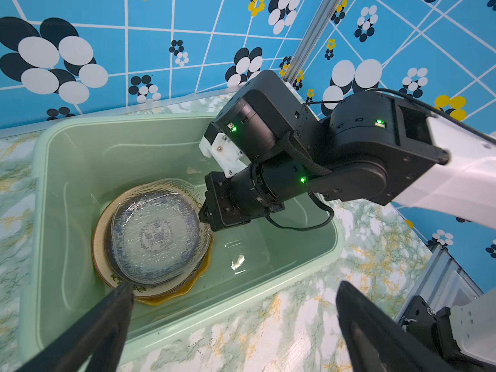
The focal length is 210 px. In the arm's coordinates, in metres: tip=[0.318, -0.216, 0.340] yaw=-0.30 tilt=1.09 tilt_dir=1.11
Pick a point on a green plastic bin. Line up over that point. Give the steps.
Green plastic bin: pixel (97, 157)
Going straight down, the gripper lands at: (187, 310)
Offset right in the image ≈ -0.148 m
Offset up in the image ≈ 0.181 m
Image right, in the arm's axes = (cos(yaw), sin(yaw)) = (cos(-0.30), sin(-0.30)) = (0.955, -0.296)
Image up, in the arm's axes = (-sin(yaw), cos(yaw)) = (0.296, 0.955)
Move = offset right × image right + offset up × image up = -0.148 × (0.955, -0.296) + 0.181 × (0.296, 0.955) = (-0.088, 0.217) m
Target = tip + move = (0.318, -0.216) + (-0.088, 0.217) = (0.230, 0.001) m
Distance to move = √((-0.088)² + 0.217²) = 0.234 m
Lined up to begin with (within 0.02 m)? 0.234 ≥ 0.02, so no
